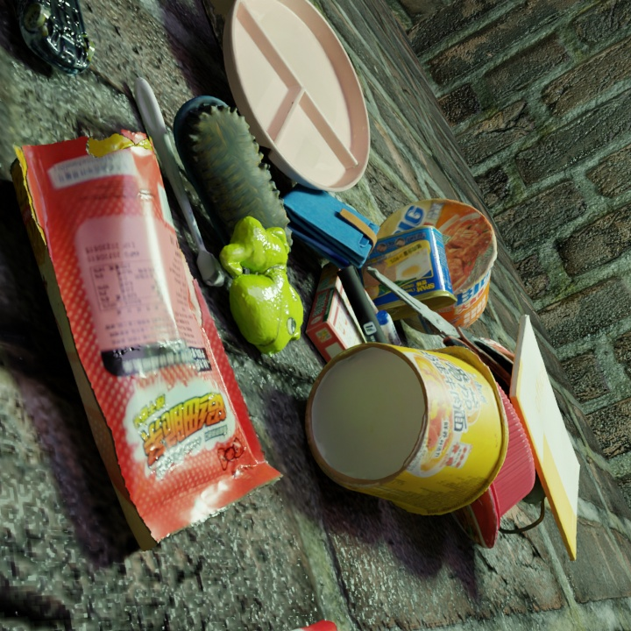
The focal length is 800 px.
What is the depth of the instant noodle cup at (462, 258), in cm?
99.7
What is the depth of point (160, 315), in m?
0.392
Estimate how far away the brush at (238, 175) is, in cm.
62.3
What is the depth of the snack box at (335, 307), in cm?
78.7
